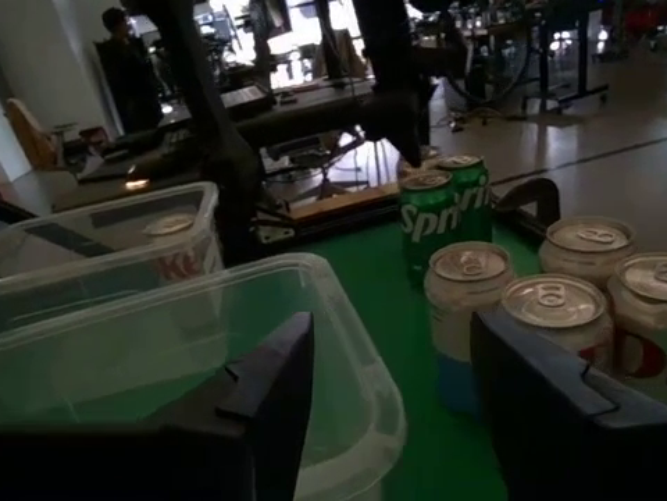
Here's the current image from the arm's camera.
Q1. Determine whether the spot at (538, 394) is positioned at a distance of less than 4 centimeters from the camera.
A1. no

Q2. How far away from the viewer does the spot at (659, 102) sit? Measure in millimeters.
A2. 3708 millimeters or so.

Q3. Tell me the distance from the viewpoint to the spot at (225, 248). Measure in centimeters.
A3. 66.7 centimeters or so.

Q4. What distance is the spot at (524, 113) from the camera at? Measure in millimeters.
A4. Close to 4053 millimeters.

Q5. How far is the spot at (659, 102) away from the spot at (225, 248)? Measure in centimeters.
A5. Straight line: 436.0 centimeters.

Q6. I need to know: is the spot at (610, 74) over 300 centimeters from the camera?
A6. yes

